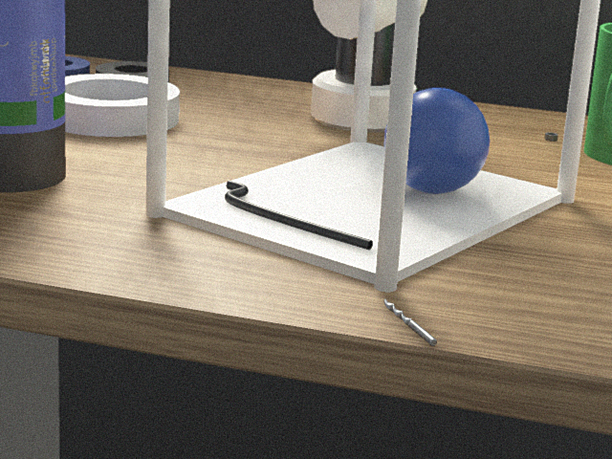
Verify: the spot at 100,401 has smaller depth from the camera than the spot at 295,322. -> no
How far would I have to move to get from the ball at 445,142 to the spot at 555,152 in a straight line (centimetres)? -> 21.5
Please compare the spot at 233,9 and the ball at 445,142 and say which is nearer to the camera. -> ball at 445,142
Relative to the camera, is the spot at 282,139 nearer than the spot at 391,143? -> no
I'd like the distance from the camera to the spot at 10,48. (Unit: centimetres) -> 80.1
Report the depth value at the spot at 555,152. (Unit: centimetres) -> 100.3
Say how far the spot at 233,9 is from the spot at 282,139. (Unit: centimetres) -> 44.5
